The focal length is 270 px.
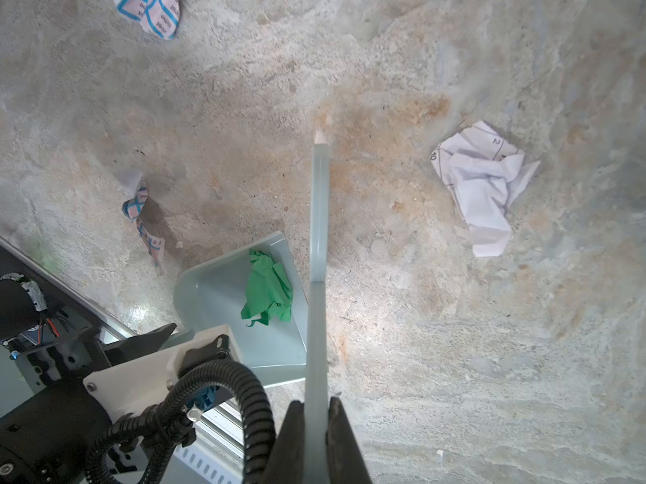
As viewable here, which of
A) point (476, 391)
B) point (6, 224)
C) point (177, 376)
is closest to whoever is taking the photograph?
point (177, 376)

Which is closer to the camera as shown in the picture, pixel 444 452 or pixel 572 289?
pixel 572 289

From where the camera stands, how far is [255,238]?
0.238m

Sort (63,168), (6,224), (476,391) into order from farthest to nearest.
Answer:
(6,224)
(63,168)
(476,391)

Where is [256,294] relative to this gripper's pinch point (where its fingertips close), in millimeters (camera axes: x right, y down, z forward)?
(-52, -14, 140)

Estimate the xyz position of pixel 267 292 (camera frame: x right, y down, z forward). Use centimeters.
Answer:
(-4.9, 4.2, 23.0)

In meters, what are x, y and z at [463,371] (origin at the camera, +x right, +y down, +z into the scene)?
(0.114, 0.100, 0.221)

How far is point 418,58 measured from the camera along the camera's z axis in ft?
0.603

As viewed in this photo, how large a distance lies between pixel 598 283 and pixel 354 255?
0.160m

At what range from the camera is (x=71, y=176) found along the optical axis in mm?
270

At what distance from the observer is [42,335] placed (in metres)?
0.317

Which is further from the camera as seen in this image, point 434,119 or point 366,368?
point 366,368

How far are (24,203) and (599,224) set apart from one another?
52.5 cm

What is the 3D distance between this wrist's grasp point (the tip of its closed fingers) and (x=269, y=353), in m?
0.185

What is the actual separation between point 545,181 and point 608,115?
0.134ft

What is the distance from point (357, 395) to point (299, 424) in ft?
0.646

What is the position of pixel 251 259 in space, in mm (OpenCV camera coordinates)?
(-64, 16, 235)

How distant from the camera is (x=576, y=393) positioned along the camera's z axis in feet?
0.673

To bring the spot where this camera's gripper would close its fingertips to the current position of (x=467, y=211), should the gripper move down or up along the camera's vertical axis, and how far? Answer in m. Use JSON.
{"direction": "up", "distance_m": 0.075}

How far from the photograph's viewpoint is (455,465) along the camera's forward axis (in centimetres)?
24.2

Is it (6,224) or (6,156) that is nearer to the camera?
(6,156)

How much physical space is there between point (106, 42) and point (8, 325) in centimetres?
29.8

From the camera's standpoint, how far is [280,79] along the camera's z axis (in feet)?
0.672

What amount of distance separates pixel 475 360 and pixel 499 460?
9.4cm

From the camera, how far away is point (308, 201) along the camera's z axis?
0.220 m

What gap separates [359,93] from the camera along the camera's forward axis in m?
0.195

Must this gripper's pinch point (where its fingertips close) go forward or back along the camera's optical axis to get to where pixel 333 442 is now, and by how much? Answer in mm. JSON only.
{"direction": "back", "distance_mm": 20}
